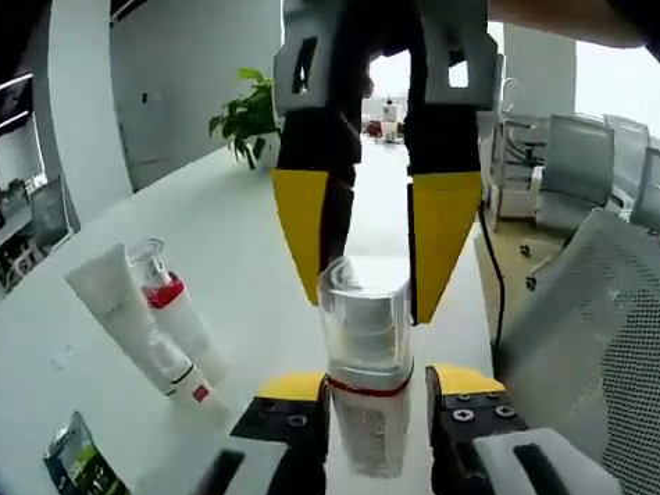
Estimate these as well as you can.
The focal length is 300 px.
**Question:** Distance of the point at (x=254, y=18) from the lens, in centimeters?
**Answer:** 193.2

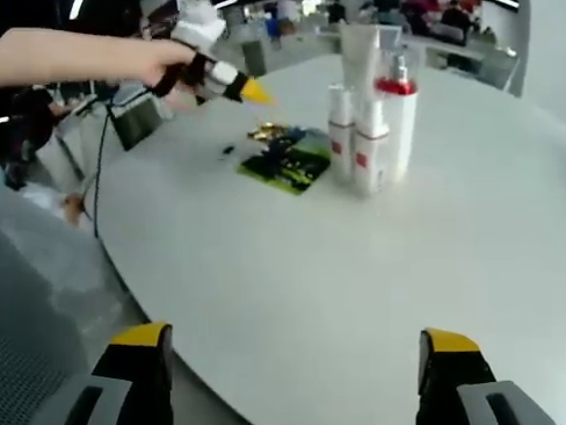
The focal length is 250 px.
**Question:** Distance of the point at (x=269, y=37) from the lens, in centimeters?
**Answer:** 247.8

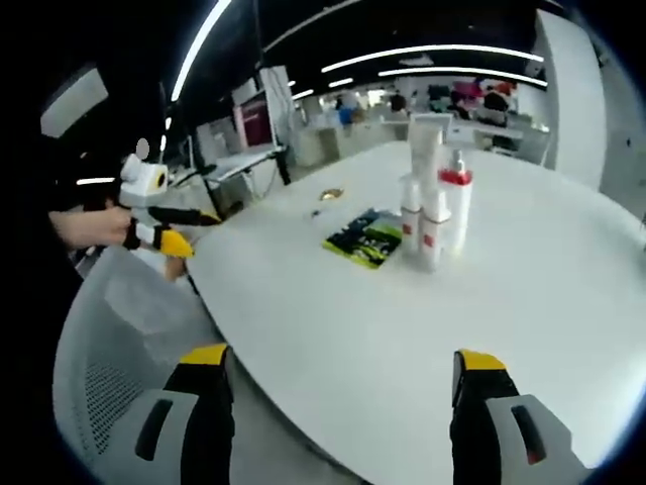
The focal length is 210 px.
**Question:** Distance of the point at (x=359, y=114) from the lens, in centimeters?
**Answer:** 256.2

